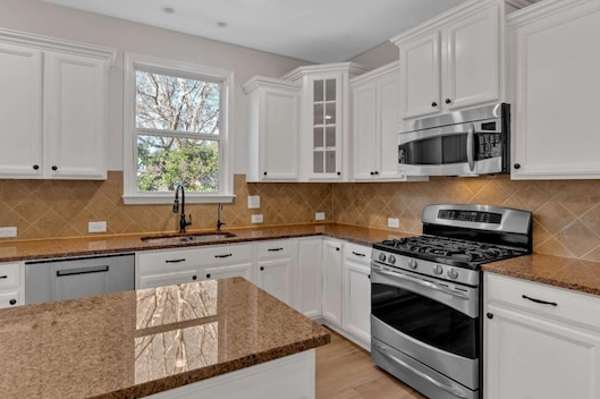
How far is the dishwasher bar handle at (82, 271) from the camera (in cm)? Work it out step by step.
Endpoints: (55, 273), (109, 268)
Actual size ≈ 36.3 cm
Apparent size = √((109 − 55)² + (273 − 268)²) = 54 px
Focal length ≈ 350 px
Depth = focal length × actual size / apparent size = 350 × 36.3 / 54 = 235.3 cm
